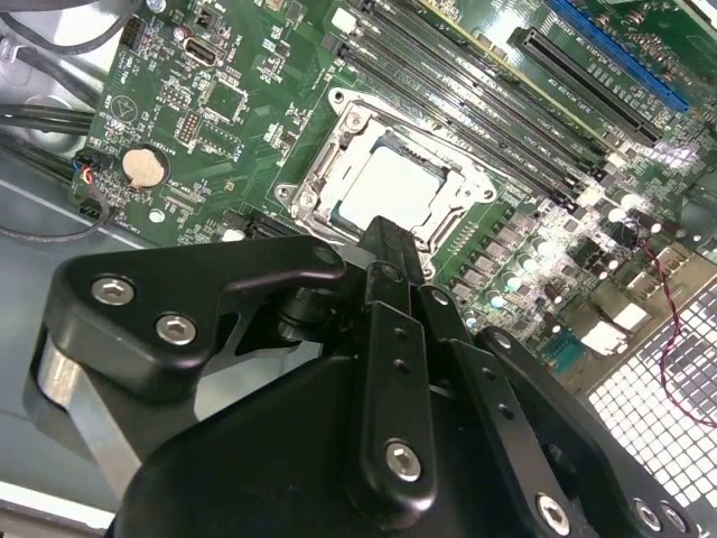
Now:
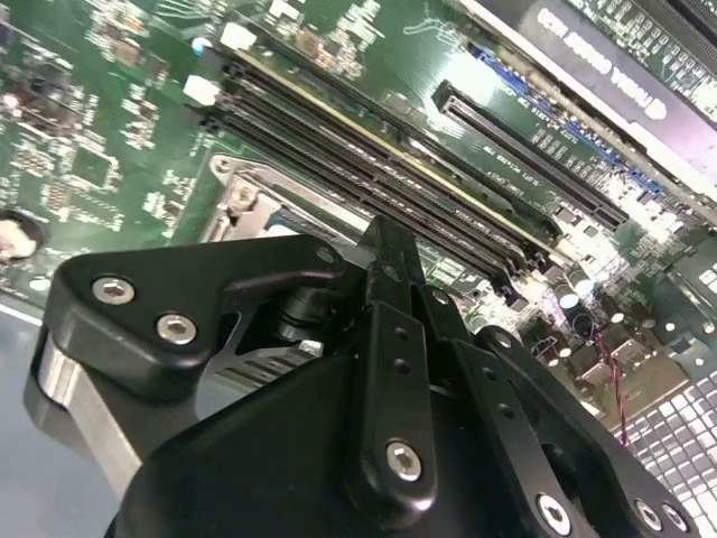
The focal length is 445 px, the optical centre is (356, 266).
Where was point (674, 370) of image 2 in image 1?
[707, 268]
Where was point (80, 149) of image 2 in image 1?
[217, 84]
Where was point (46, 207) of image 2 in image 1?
[177, 140]
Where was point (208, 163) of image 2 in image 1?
[326, 95]
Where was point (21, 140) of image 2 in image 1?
[169, 76]
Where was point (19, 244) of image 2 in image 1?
[148, 174]
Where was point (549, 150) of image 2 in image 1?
[600, 79]
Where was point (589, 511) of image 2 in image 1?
on the gripper
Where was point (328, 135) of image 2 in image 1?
[427, 69]
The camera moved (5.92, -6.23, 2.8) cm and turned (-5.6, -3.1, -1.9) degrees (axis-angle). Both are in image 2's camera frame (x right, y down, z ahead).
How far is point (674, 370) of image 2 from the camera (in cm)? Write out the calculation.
Same point in image 1: (707, 268)
Lens distortion: small
With the camera's turn undone = (707, 268) rotated by (5.6, 3.1, 1.9) degrees = (750, 236)
Parallax in y = 236 - 370 = -134 px
Pixels from centre = 236 - 266 = -30 px
Depth = (focal length * move down - pixels from centre * move ahead) / parallax = (445 * (-6.23) - (-30) * 2.8) / (-134) = (-2772.35 - (-84)) / (-134) = -2688.35 / (-134) = 20.1 cm
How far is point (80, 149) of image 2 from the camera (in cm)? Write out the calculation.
Same point in image 1: (217, 84)
Lens distortion: small
With the camera's turn undone = (217, 84) rotated by (5.6, 3.1, 1.9) degrees = (244, 30)
Parallax in x = 244 - 80 = 164 px
Pixels from centre = 244 - 356 = -112 px
Depth = (focal length * move right - pixels from centre * move ahead) / parallax = (445 * 5.92 - (-112) * 2.8) / 164 = (2634.4 - (-313.6)) / 164 = 2948 / 164 = 18.0 cm
